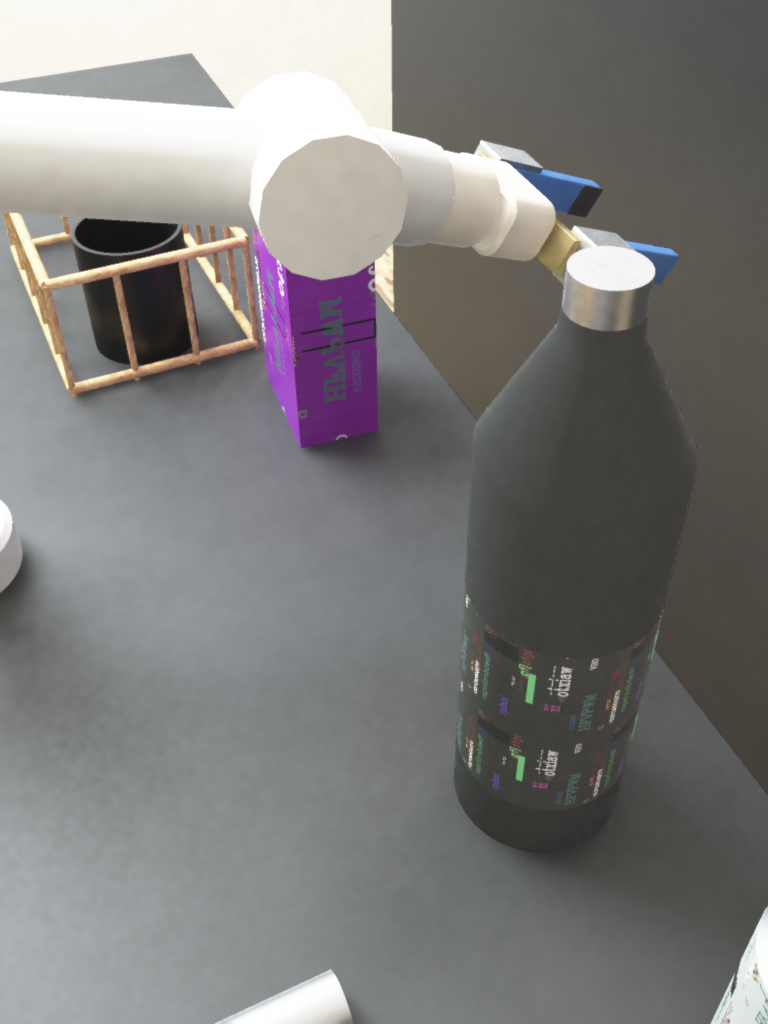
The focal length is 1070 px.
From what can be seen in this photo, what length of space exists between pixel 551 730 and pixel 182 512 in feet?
1.155

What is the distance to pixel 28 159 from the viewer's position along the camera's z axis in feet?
1.532

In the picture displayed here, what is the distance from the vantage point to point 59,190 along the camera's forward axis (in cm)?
47.6

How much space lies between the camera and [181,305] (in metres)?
0.856

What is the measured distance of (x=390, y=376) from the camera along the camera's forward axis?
2.797ft

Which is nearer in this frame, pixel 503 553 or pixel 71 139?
pixel 503 553

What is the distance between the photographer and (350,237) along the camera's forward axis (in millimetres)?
490

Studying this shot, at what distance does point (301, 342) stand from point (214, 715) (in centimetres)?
26.1

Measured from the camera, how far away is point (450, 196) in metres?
0.534

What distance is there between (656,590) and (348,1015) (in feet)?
0.752

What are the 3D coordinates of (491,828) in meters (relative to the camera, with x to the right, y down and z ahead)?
(0.055, 0.162, 0.548)

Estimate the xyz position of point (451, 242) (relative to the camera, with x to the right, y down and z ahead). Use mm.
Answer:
(36, -143, 567)

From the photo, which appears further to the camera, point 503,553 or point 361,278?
point 361,278

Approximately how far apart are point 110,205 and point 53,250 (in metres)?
0.567

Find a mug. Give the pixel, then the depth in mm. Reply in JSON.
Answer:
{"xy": [140, 288], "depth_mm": 822}

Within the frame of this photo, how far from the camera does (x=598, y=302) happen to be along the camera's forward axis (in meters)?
0.361

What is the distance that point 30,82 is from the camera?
1.313 m
